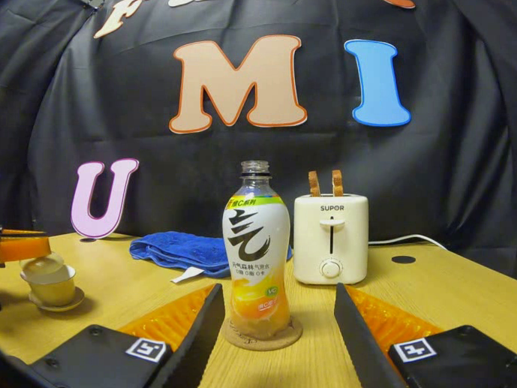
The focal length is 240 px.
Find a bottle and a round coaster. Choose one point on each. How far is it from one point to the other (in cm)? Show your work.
Bottle: at (255, 223), depth: about 19.6 cm
Round coaster: at (285, 338), depth: about 21.6 cm
Offset in the image plane: about 15.7 cm
Depth offset = 21.6 - 19.6 = 2.0 cm
Distance = sqrt(offset in the image plane^2 + depth offset^2) = sqrt(15.7^2 + 2.0^2) = 15.8 cm
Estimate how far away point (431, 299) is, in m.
0.270
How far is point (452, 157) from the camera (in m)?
0.585
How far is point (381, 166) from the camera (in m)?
0.611
